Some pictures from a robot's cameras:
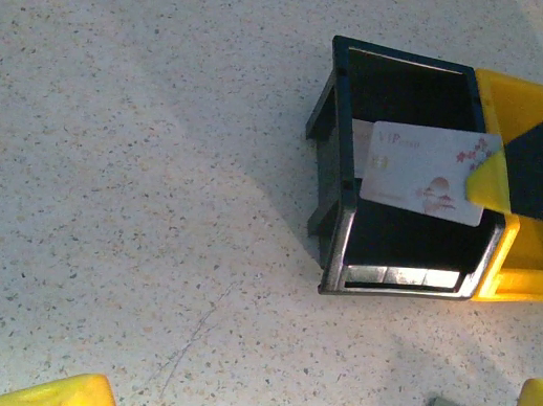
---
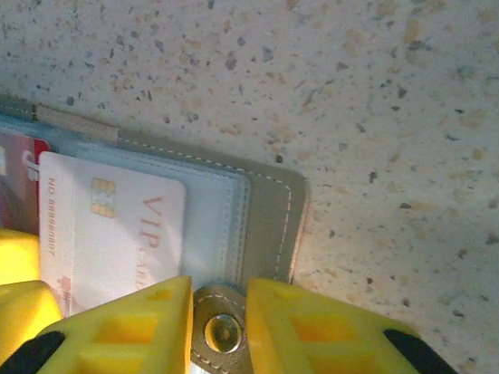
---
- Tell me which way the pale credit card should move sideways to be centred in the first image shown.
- Left.
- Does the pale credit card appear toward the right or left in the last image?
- Left.
